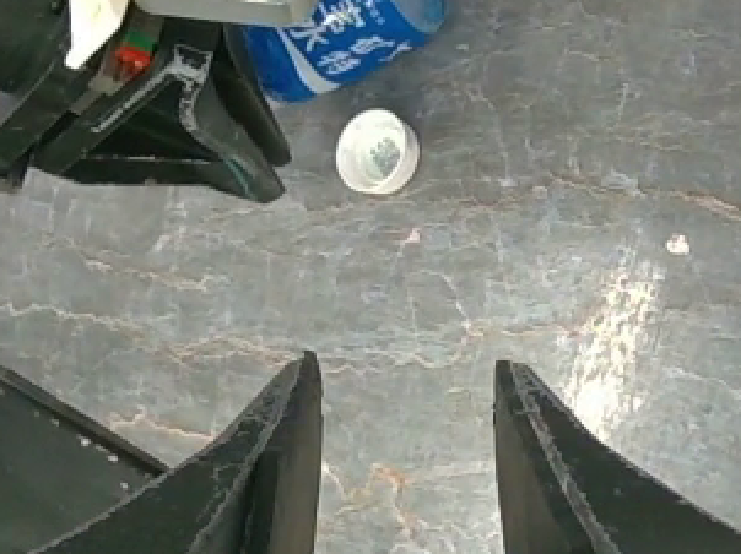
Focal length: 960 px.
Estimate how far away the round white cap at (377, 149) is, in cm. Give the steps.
Actual size: about 3.2 cm
Edge pixels: (377, 111), (377, 194)
Size in the image = 194 - 111 = 83 px
Depth = focal length * actual size / size in the image = 960 * 3.2 / 83 = 37.0 cm
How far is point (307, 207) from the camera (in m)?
0.385
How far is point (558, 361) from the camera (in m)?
0.322
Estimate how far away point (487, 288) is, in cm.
34.0
